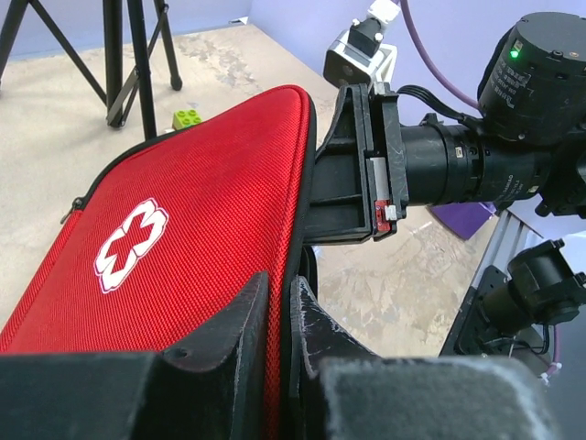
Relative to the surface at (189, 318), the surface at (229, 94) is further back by 48 cm.
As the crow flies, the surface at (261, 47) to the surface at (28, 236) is 61 cm.
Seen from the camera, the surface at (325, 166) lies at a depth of 23 cm.
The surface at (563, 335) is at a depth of 56 cm.
